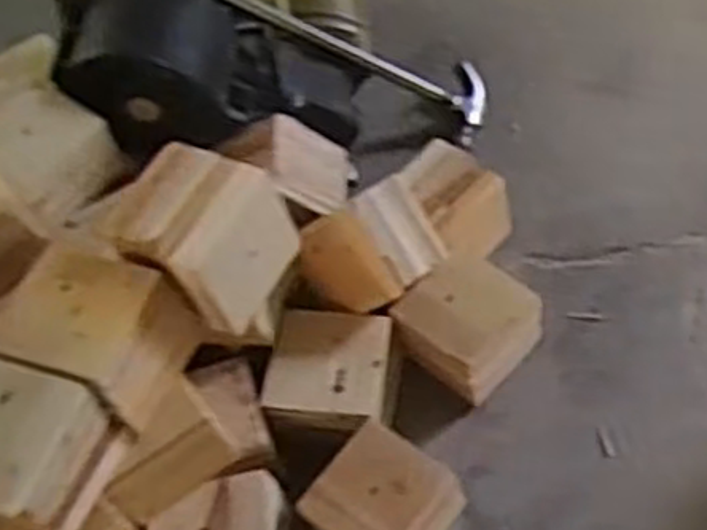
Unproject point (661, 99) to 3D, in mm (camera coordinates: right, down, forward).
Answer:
(334, -184, 1143)

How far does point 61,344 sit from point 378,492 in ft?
0.848

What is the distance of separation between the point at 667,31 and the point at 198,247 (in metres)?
0.640

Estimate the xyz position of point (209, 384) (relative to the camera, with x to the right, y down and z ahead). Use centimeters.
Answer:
(-11.5, 10.3, 95.8)

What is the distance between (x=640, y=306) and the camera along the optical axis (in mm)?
1007

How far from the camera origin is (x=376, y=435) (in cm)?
90.4

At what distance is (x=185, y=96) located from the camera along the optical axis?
43.27 inches

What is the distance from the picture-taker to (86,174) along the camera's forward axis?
111.3 centimetres

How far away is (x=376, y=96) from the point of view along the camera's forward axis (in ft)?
3.845

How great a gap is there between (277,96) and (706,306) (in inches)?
18.52

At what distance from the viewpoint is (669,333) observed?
3.220 feet

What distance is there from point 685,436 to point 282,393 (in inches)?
14.00

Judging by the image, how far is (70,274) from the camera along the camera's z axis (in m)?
0.895

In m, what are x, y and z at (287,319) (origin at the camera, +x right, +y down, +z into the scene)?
(-0.053, 0.050, 0.992)

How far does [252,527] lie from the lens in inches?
35.69

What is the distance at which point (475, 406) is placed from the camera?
0.978m

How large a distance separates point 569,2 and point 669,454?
595 mm

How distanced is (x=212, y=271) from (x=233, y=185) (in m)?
0.066
